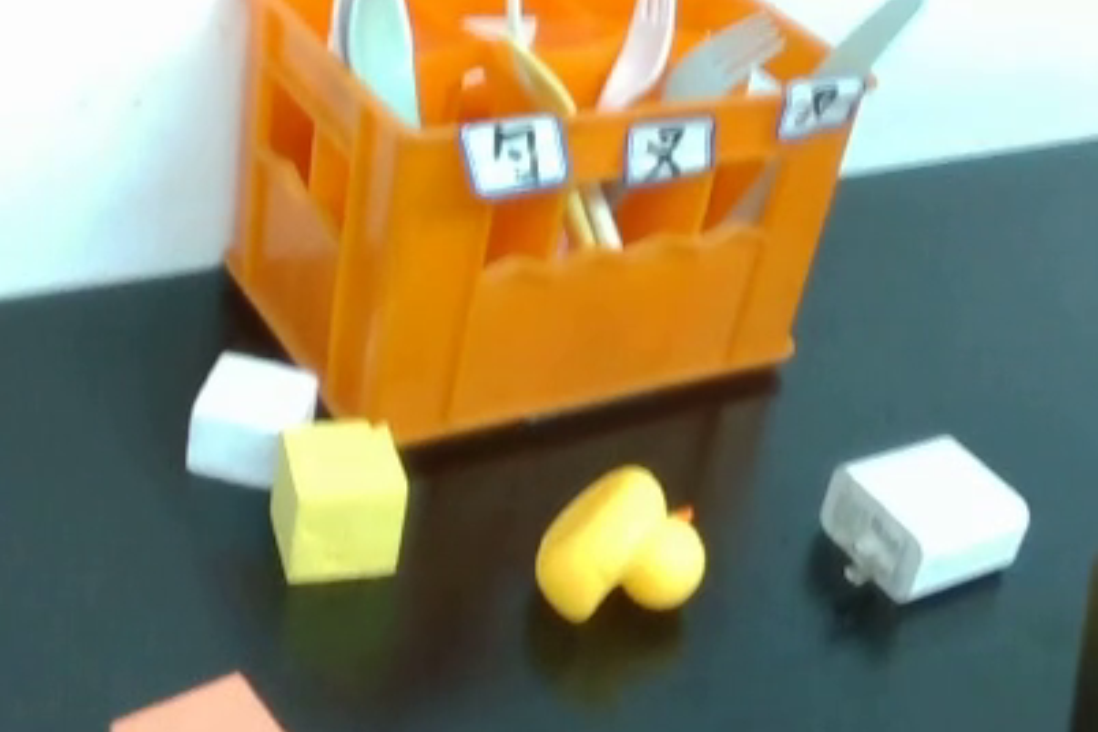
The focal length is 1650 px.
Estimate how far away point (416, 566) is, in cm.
54.3
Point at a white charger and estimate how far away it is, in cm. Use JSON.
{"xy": [921, 517], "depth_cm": 56.1}
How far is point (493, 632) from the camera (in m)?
0.523
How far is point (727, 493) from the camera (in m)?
0.603
